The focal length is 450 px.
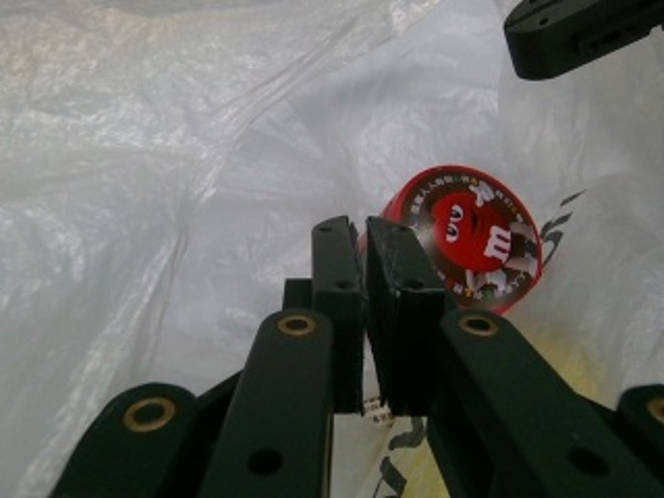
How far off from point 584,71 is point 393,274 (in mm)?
352

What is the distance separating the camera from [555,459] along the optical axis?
1.93 inches

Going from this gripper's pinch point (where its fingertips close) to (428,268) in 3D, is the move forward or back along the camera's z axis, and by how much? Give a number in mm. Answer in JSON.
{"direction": "back", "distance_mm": 27}

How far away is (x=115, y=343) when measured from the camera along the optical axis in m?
0.210

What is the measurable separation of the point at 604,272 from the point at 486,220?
158mm

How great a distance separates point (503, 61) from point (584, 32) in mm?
209

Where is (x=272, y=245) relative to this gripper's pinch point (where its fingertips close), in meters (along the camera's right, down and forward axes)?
(-0.037, -0.009, 0.129)

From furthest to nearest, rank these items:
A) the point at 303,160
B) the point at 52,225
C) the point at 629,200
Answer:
1. the point at 629,200
2. the point at 303,160
3. the point at 52,225

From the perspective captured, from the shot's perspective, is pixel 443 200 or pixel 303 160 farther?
pixel 303 160

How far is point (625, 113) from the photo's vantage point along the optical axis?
0.347m

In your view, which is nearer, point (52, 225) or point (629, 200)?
point (52, 225)

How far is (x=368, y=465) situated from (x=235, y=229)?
0.444 feet

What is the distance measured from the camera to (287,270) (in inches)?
9.48

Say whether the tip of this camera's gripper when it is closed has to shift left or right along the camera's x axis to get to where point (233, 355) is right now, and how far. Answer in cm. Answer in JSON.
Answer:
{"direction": "left", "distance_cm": 5.4}

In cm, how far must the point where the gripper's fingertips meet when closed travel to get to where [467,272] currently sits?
7.4

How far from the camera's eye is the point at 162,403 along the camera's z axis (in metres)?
0.060

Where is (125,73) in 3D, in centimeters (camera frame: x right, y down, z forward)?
(-12.4, -10.5, 26.4)

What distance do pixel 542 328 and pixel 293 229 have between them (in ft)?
0.507

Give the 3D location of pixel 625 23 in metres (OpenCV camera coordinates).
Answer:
(0.092, -0.070, 0.144)

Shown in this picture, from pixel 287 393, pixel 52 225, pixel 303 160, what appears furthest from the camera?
pixel 303 160

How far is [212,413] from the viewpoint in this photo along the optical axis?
0.216 feet

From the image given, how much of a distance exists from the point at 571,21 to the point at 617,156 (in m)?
0.226

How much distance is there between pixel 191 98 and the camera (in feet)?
0.868

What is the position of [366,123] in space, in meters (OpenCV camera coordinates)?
(0.021, -0.079, 0.285)

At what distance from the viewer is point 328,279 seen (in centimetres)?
8.6

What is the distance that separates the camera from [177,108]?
26.0 cm
